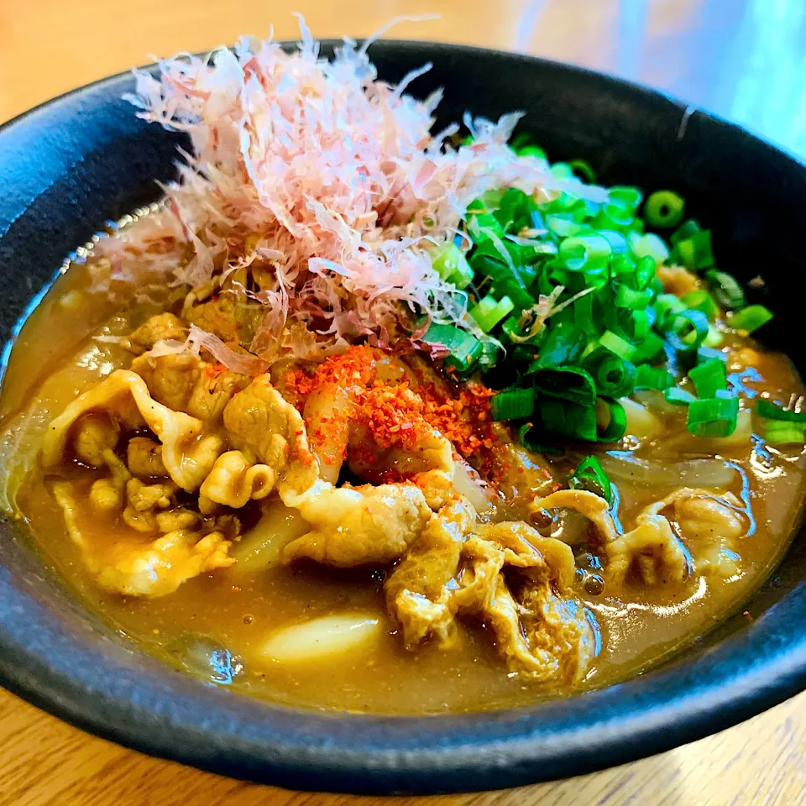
Q1. Camera-to-sprinkled spice range? (in cm) Format: JSON
A1. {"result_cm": 22.6}

Q2. Please report the distance between the lens and the chopped green onion at pixel column 566, row 384. (in cm) Format: JSON
A2. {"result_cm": 23.9}

Q3. is the bonito flake topping nearer to camera compared to pixel column 677, row 192
Format: JSON
A3. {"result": true}

Q4. Find the depth of the green onion pile. (in cm) Format: JSON
A4. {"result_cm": 24.9}

Q5. how far apart the green onion pile at pixel column 594, row 312 and the sprinkled spice at pixel column 398, row 405
(in cm) Format: JSON
A5. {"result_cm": 5.4}

Q6. Find the distance between pixel column 760, row 526 and the camera. (in cm) Format: JSON
A6. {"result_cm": 23.5}

Q7. Are the camera and pixel column 460, row 419 separated by more than 12 centimeters? Format: JSON
A7. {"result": true}

